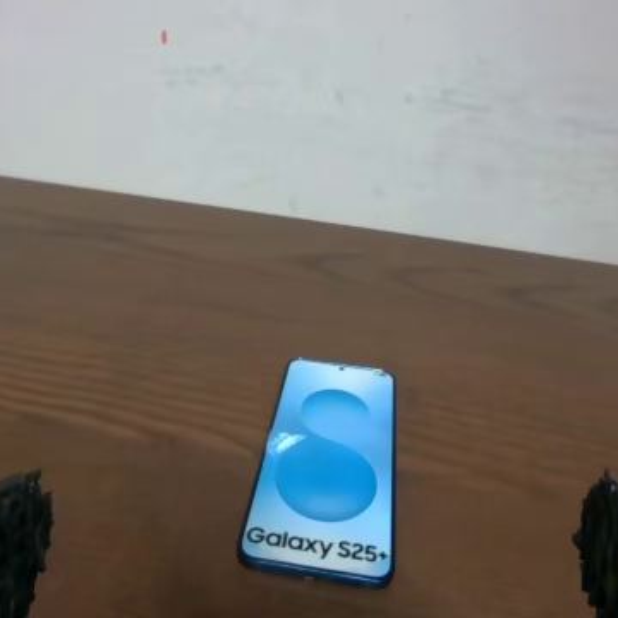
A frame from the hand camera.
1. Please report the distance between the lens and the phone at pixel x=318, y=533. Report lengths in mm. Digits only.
272
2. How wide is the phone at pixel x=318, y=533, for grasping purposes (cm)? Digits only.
7
